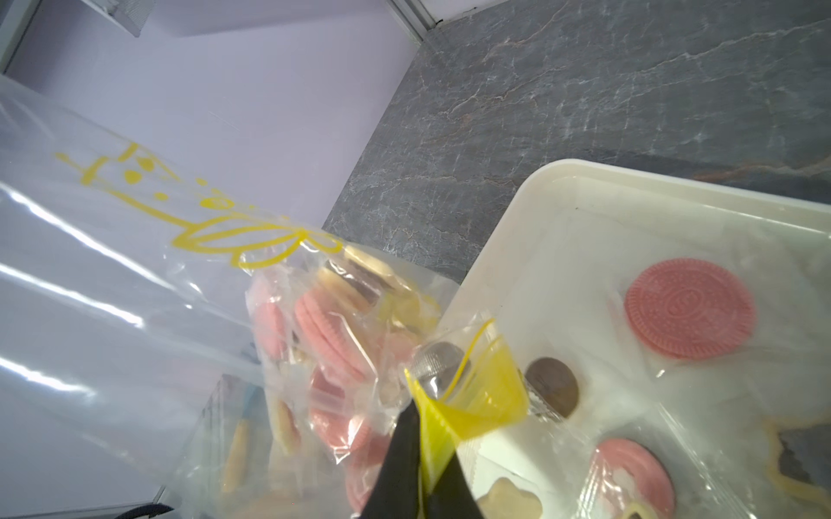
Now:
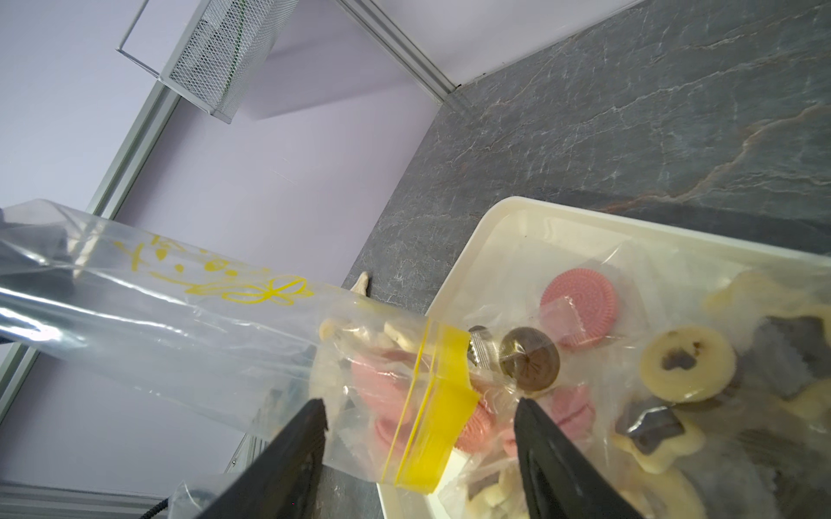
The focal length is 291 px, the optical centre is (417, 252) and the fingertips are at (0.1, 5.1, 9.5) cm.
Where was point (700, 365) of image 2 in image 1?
out of view
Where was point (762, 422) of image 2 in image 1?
out of view
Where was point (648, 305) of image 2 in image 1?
[804, 311]
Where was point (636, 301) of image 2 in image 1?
[785, 304]
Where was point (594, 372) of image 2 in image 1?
[728, 396]
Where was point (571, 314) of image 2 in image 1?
[683, 315]
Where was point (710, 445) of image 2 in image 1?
out of view
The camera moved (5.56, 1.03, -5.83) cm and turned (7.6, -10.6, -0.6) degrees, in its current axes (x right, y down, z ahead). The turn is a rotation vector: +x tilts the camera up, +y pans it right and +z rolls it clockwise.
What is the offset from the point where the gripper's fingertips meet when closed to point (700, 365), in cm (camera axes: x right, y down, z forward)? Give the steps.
Match in image 1: out of view, so can't triangulate
Depth ≈ 10.3 cm
Right of the camera ≈ 10.0 cm
Down from the camera ≈ 3.8 cm
From the fingertips = (right, down, depth) − fingertips = (10.0, 3.8, 10.3) − (0.1, 5.1, 9.5) = (9.9, -1.3, 0.8) cm
If I closed now, would that point be between the fingertips? no
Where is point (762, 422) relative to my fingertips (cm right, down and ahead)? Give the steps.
Match in image 1: out of view, so can't triangulate
Depth ≈ 8.6 cm
Right of the camera ≈ 10.2 cm
Down from the camera ≈ 4.7 cm
From the fingertips = (right, down, depth) − fingertips = (10.2, 4.7, 8.6) − (0.1, 5.1, 9.5) = (10.1, -0.4, -0.9) cm
If I closed now, would that point be between the fingertips? no
